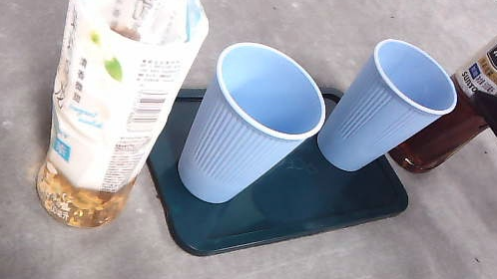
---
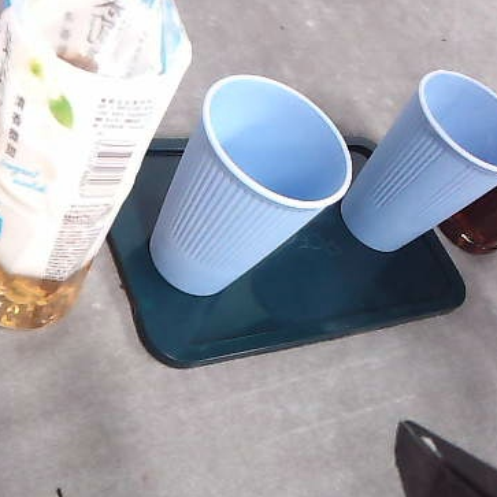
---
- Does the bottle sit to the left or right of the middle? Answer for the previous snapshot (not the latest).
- Left.
